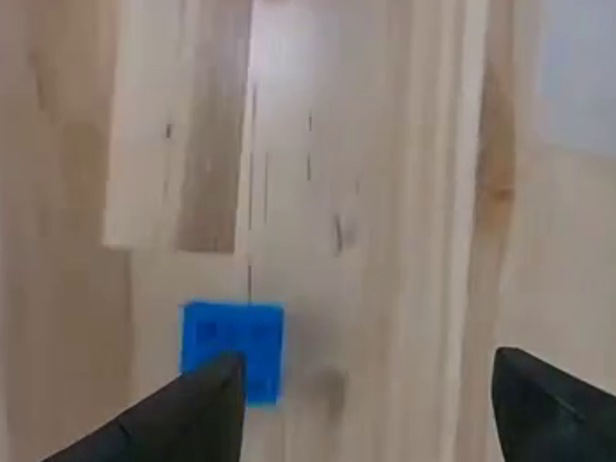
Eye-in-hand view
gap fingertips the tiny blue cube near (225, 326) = 9.5 cm
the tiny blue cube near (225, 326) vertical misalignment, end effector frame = 2.7 cm down
